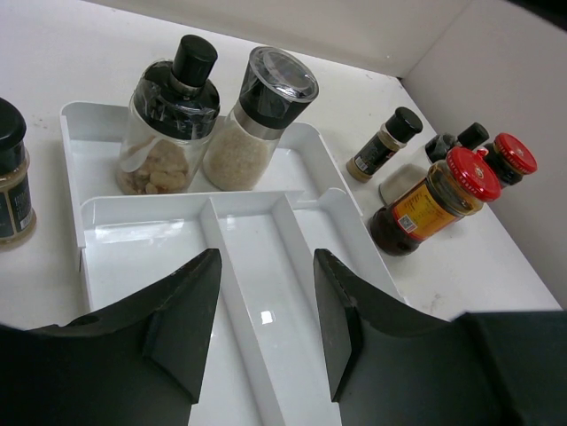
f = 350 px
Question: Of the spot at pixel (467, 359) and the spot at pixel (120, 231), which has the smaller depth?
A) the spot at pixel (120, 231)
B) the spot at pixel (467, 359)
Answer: B)

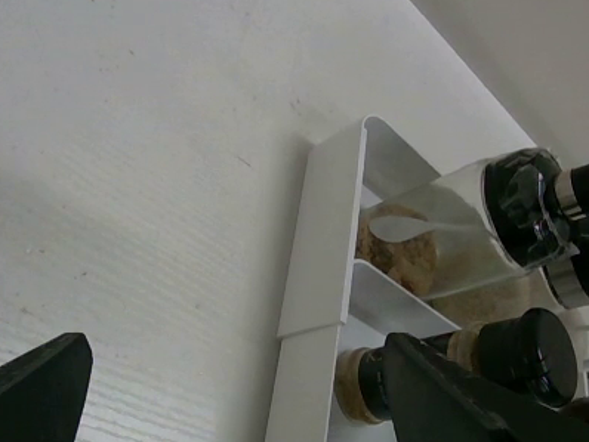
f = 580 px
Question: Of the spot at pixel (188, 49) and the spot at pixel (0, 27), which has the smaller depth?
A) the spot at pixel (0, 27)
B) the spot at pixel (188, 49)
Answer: A)

